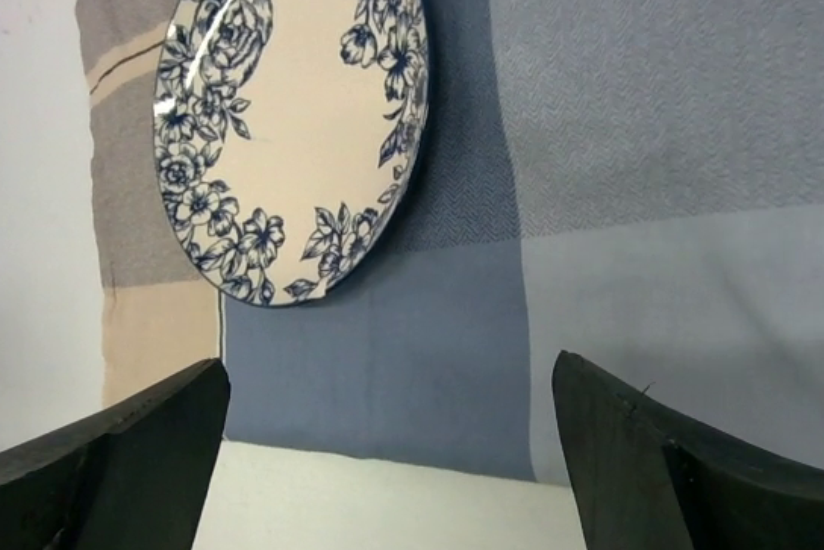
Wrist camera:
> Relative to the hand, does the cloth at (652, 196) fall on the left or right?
right
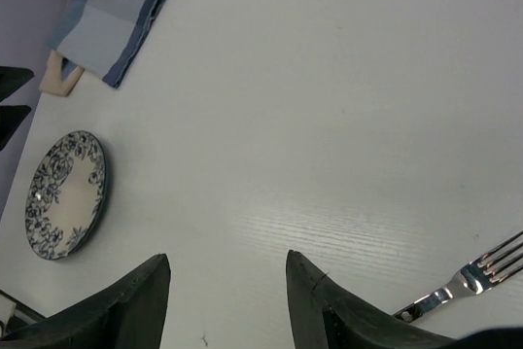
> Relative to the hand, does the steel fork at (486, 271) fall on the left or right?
right
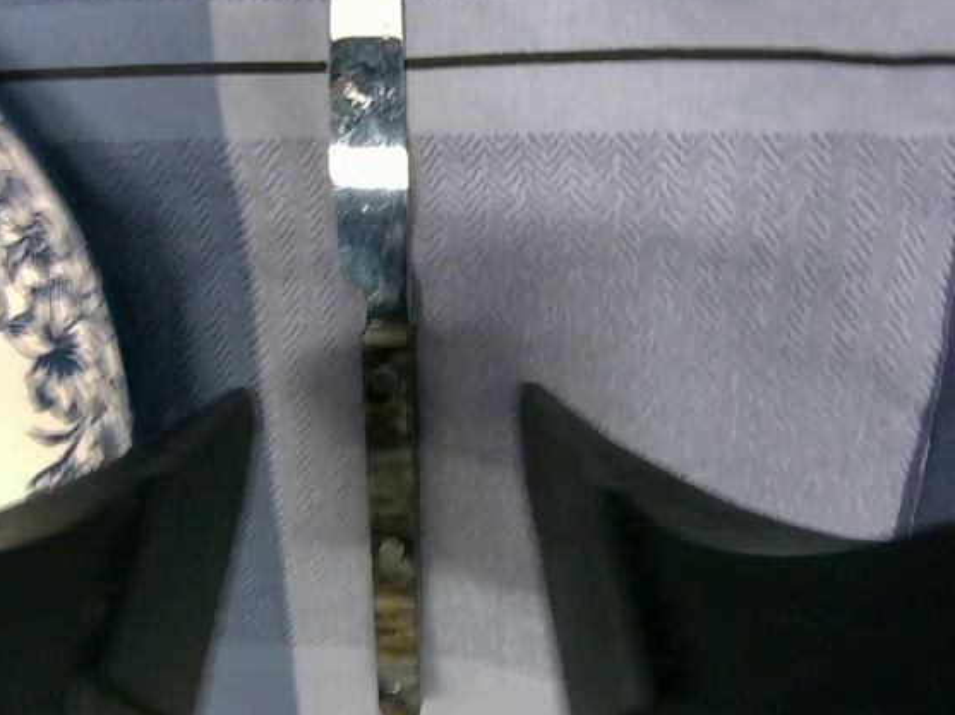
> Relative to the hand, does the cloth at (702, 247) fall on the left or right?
right
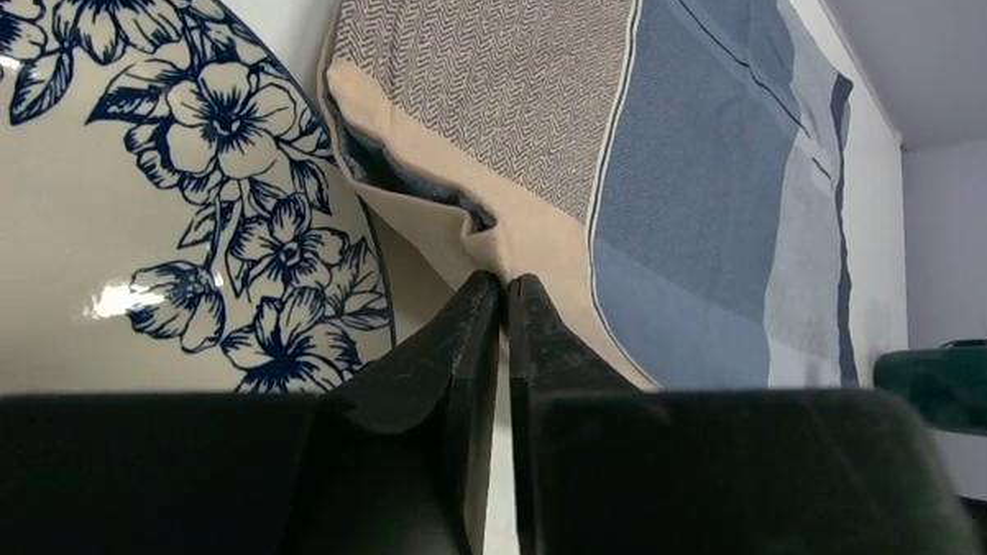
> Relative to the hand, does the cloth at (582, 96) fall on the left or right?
right
